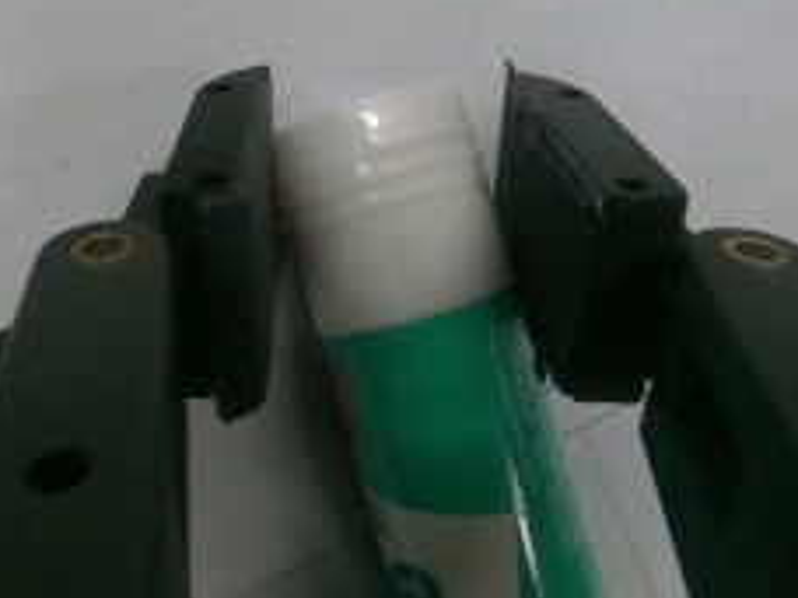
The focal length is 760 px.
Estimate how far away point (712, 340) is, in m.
0.062
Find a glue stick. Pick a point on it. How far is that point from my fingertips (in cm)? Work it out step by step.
Where the fingertips would meet: pixel (369, 173), depth ≈ 10.8 cm
Glue stick: pixel (400, 250), depth ≈ 7.7 cm
Forward = object depth - fingertip depth = 7.7 - 10.8 = -3.1 cm
Right of the fingertips ≈ 0.2 cm
Down from the fingertips ≈ 0.9 cm
Straight-line distance = √(forward² + right² + down²) = √((-3.1)² + 0.2² + 0.9²) = 3.2 cm
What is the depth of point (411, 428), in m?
0.077
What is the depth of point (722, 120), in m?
0.117
